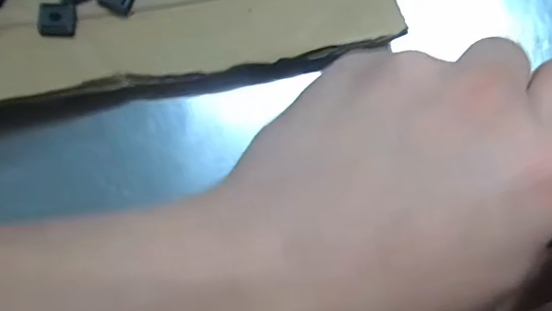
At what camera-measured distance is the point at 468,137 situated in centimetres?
10.0

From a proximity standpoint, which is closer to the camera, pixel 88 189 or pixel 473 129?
pixel 473 129

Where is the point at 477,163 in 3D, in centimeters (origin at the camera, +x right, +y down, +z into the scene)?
(4.8, 0.2, 9.8)

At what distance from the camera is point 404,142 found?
0.10m

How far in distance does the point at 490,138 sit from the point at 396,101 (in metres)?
0.02

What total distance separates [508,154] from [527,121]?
0.01 m

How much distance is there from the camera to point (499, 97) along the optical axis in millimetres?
102

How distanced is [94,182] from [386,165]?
117 millimetres

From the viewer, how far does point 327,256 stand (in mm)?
99

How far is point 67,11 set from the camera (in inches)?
6.73

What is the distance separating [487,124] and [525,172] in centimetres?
1.4

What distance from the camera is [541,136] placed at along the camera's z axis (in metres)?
0.10

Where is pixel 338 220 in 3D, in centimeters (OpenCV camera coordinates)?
(1.5, 1.6, 10.1)

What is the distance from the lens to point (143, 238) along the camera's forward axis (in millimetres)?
158

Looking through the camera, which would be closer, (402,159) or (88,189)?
(402,159)

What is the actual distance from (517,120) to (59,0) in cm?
17.1

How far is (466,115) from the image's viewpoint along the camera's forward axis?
0.333 feet

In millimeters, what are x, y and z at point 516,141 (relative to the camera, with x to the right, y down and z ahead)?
(58, -3, 99)

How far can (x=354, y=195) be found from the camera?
10.3 centimetres

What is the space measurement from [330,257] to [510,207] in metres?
0.04
